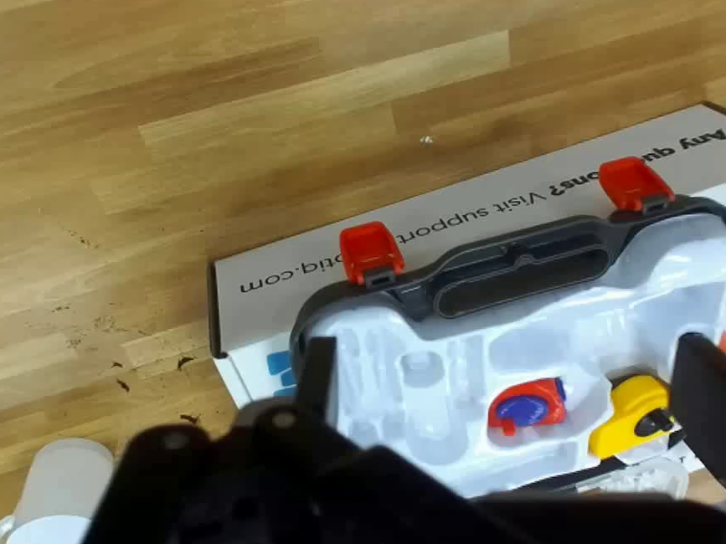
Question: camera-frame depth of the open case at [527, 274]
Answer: That's 36.5cm.

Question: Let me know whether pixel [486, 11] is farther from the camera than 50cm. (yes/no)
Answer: no

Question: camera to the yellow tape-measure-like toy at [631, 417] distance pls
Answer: The depth is 43.1cm.

